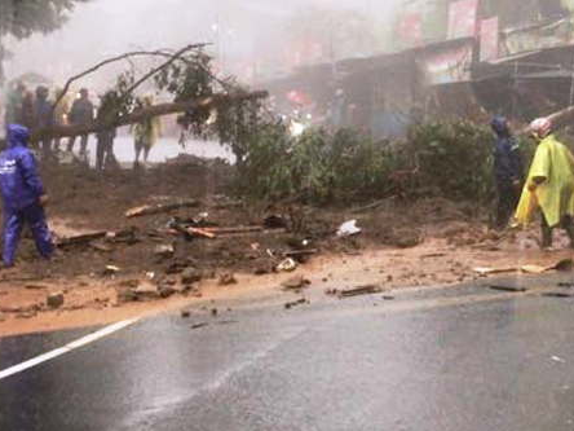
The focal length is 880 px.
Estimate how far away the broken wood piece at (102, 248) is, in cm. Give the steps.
Endpoints: (89, 245), (113, 249)
Physical size ≈ 31.6 cm
Size in pixels = sqrt((113 - 89)^2 + (249 - 245)^2) = 24 px
Distance from the camera = focal length * physical size / size in pixels = 880 * 31.6 / 24 = 1158.7 cm
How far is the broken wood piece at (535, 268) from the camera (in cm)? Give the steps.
Endpoints: (520, 267), (551, 269)
Physical size ≈ 35.1 cm
Size in pixels = sqrt((551 - 520)^2 + (269 - 267)^2) = 31 px
Distance from the camera = focal length * physical size / size in pixels = 880 * 35.1 / 31 = 996.4 cm
